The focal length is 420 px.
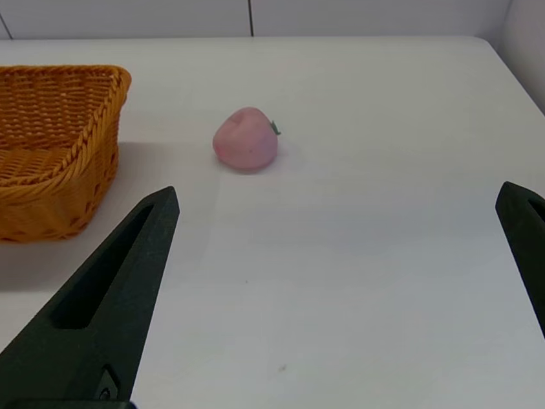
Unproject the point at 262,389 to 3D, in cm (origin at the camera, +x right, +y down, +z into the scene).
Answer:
(-0.6, 11.2, 25.1)

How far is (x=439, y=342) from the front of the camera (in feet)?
0.87

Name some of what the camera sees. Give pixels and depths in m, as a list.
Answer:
- pale-pink peach (245, 138): 0.411 m

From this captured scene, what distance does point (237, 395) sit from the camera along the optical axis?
0.818 feet

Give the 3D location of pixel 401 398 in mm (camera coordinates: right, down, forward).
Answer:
(77, 116, 241)

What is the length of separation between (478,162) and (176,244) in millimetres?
304

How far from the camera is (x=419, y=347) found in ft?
0.87

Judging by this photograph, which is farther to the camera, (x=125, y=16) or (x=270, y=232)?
(x=125, y=16)

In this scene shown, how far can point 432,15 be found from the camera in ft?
2.13

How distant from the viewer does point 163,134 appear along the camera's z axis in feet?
1.57

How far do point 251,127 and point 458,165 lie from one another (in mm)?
210

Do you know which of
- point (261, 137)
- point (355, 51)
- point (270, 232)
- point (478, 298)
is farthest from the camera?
point (355, 51)

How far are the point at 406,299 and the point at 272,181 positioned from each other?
17.3cm

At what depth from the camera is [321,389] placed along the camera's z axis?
248 mm

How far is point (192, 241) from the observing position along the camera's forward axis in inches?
13.77

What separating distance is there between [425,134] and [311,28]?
0.33m

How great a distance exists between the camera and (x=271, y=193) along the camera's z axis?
1.282ft

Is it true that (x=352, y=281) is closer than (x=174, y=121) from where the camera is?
Yes
